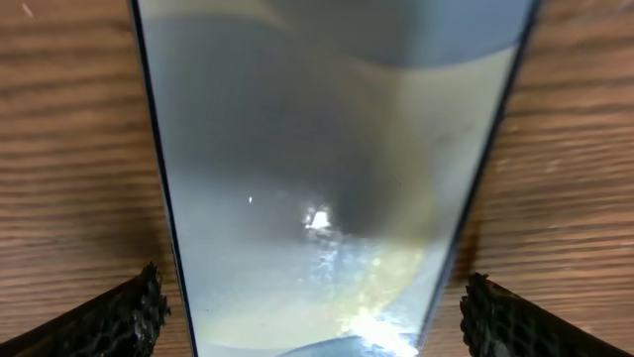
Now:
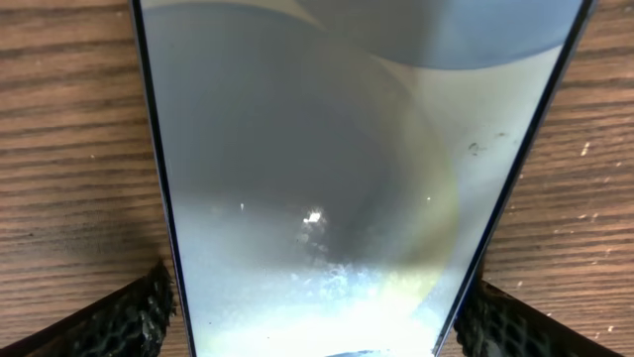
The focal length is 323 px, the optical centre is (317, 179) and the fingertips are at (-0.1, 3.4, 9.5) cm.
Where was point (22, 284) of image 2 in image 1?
[47, 285]
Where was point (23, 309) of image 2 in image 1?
[48, 309]
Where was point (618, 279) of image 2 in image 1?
[588, 283]
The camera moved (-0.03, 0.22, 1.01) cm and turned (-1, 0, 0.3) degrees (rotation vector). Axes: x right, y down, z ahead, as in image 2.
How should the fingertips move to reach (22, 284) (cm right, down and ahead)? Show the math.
Match in image 1: (47, 285)
Lens distortion: small
Without the rotation = (47, 285) rotated by (1, 0, -0.3) degrees = (49, 280)
Shift in x = 49 - 22 = 27 px
Pixels from centre = 49 - 317 = -268 px
Depth = (focal length · move right - pixels from centre · move ahead) / shift = (323 · (-0.03) - (-268) · 1.01) / 27 = (-9.69 - (-270.68)) / 27 = 260.99 / 27 = 9.7 cm
Right of the camera ≈ -9.0 cm
Down from the camera ≈ 3.2 cm
Offset = (right, down, depth) - fingertips = (-9.0, 3.2, 9.7) - (-0.1, 3.4, 9.5) = (-8.9, -0.2, 0.2) cm
Would closing now pinch that exact spot? no
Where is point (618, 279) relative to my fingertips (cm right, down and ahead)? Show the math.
Match in image 1: (588, 283)
Lens distortion: small
Without the rotation = (588, 283) rotated by (1, 0, -0.3) degrees = (587, 275)
Shift in x = 587 - 618 = -31 px
Pixels from centre = 587 - 317 = 270 px
Depth = (focal length · move right - pixels from centre · move ahead) / shift = (323 · (-0.03) - 270 · 1.01) / (-31) = (-9.69 - 272.7) / (-31) = -282.39 / (-31) = 9.1 cm
Right of the camera = (x - centre x) · depth / focal length = (618 - 317) · 9.1 / 323 = 8.5 cm
Down from the camera = (y - centre y) · depth / focal length = (279 - 179) · 9.1 / 323 = 2.8 cm
Offset = (right, down, depth) - fingertips = (8.5, 2.8, 9.1) - (-0.1, 3.4, 9.5) = (8.6, -0.6, -0.4) cm
Would closing now pinch that exact spot? no
